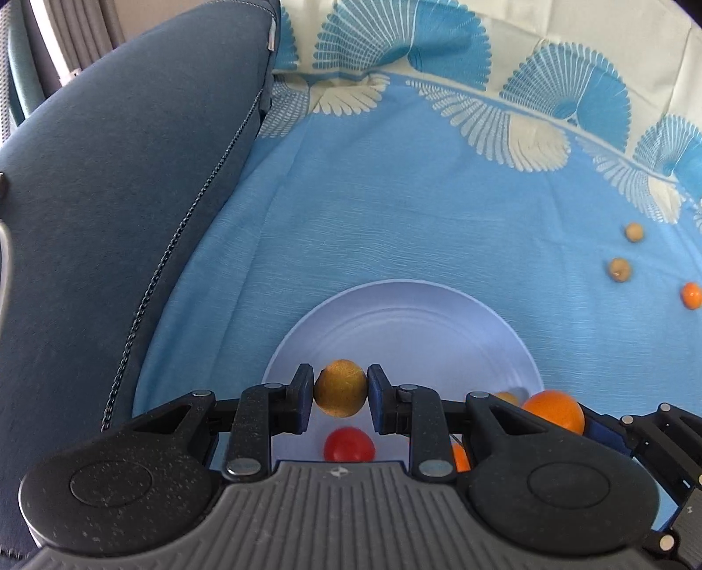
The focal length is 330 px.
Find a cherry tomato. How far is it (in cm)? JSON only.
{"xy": [347, 444], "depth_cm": 17.6}
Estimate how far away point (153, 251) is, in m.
0.214
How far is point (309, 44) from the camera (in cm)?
34.8
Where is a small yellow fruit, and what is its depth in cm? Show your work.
Location: (342, 382)
Edge pixels: (328, 414), (355, 363)
Apparent span = √((355 - 328)² + (414 - 363)²) = 58 px
Physical span ≈ 2.4 cm
Distance = focal length · physical span / apparent span = 330 · 2.4 / 58 = 13.7 cm
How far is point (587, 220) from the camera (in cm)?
30.9
